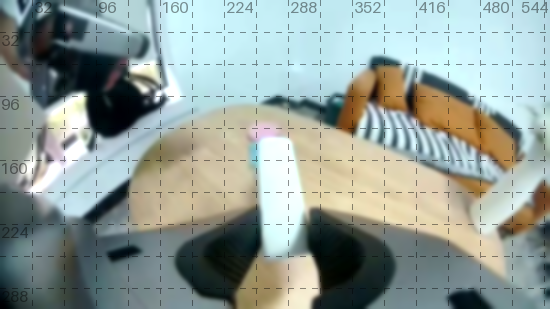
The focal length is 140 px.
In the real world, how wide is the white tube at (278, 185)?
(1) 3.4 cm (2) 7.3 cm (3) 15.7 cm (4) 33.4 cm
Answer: (1) 3.4 cm
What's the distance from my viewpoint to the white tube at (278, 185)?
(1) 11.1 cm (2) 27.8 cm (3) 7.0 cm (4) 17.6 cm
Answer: (1) 11.1 cm
